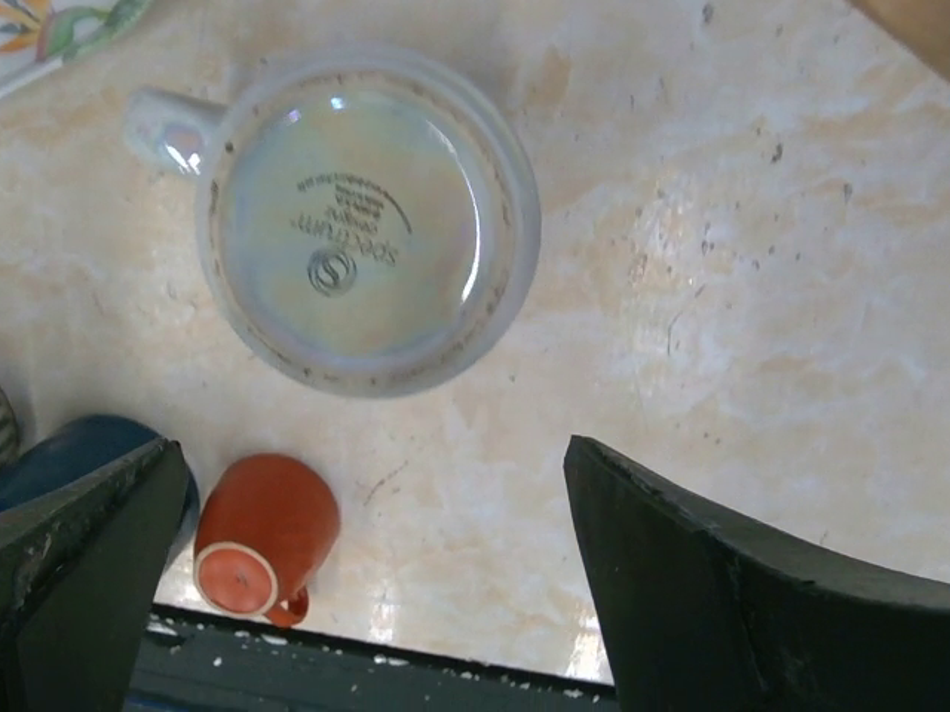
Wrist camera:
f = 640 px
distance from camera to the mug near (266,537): 27.1 centimetres
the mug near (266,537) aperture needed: 5.9 centimetres
